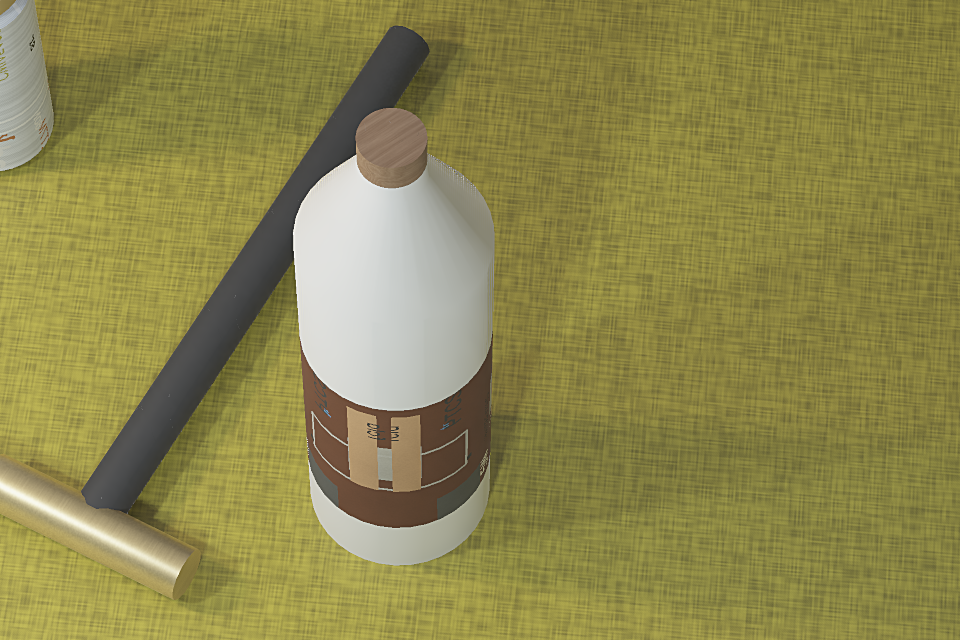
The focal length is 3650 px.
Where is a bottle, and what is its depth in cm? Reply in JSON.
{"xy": [396, 345], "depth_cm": 158.8}
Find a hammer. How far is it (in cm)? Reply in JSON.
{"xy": [198, 363], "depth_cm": 180.0}
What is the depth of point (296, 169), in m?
1.863
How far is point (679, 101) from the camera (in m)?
1.910
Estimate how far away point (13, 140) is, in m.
1.859
